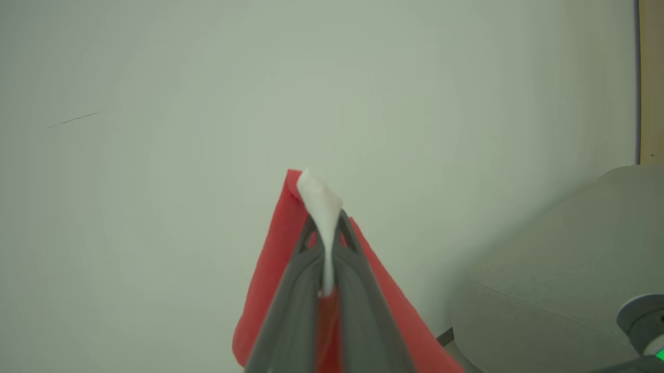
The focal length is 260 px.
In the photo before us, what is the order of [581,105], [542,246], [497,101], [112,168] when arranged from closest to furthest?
[112,168]
[542,246]
[497,101]
[581,105]

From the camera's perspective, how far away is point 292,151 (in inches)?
19.73

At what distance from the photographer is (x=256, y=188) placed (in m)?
0.480

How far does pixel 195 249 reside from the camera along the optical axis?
445mm

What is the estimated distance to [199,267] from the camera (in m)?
0.449

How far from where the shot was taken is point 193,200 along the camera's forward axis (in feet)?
1.438

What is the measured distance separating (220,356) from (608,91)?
162.9 centimetres

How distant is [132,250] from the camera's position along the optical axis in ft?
1.331

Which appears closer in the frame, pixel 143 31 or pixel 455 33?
pixel 143 31

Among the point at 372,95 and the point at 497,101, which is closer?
the point at 372,95

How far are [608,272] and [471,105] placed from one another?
0.466 m

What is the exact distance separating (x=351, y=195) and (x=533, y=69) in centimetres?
73.8

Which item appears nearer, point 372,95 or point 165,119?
point 165,119

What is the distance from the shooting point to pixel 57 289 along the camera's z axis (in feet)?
1.200

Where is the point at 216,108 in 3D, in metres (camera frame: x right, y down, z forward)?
(-0.200, -0.126, 0.441)

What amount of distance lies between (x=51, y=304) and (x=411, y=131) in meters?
0.745

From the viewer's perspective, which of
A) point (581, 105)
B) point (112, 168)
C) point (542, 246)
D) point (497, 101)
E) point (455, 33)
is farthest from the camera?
point (581, 105)

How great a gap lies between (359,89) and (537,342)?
1.914 ft

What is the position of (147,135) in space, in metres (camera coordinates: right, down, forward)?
(-0.296, -0.072, 0.402)

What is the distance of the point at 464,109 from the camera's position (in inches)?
26.59

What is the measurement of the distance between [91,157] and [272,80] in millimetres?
316

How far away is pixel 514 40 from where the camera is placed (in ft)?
2.378

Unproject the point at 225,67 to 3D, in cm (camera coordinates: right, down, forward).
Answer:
(-18.4, -19.9, 44.1)
